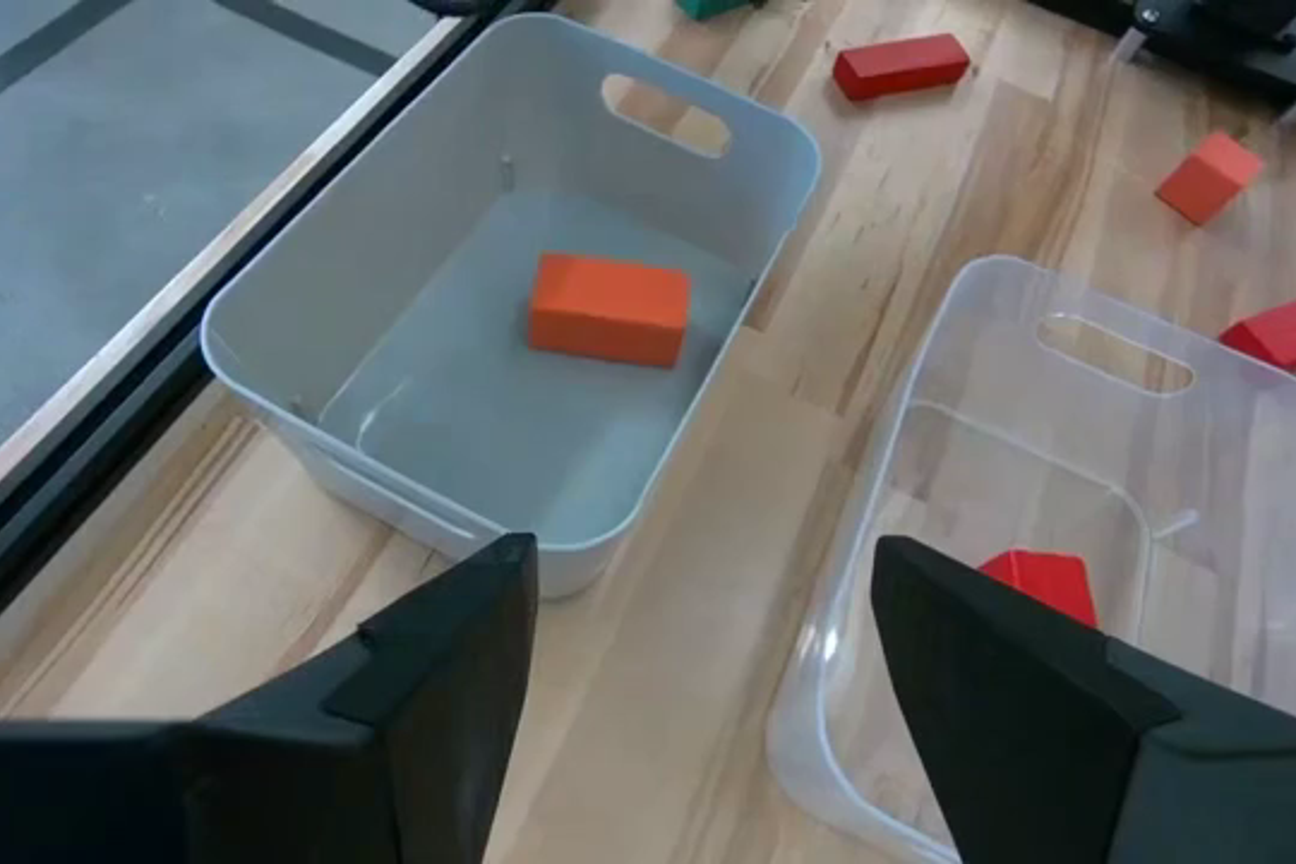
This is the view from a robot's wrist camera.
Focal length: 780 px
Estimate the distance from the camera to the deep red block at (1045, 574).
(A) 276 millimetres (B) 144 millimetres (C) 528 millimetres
A

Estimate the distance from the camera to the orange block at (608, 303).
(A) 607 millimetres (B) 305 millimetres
B

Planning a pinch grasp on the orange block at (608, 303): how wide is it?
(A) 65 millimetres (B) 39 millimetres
B

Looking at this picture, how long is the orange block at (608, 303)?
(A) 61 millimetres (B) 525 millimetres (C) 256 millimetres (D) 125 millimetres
A

